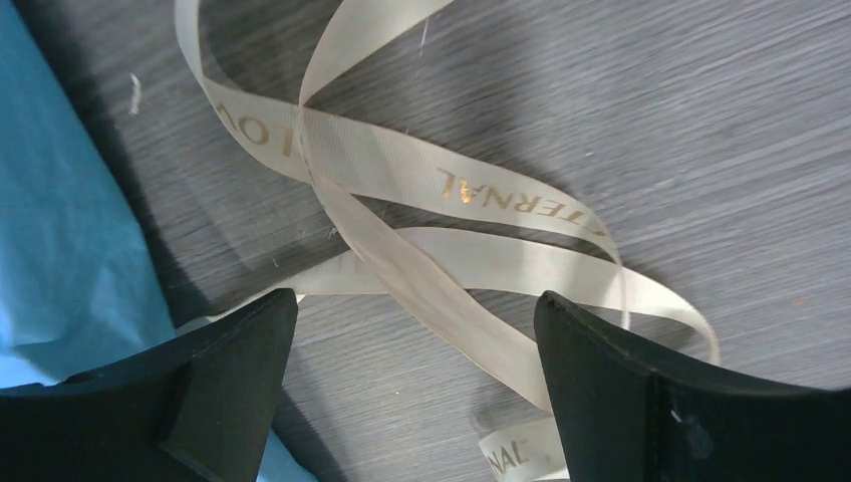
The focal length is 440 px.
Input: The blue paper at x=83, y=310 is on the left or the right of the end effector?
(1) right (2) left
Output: 2
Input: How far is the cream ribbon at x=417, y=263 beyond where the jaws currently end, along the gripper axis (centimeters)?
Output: 1.6 cm.
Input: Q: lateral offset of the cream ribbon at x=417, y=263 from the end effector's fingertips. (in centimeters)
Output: 0.2 cm to the right.
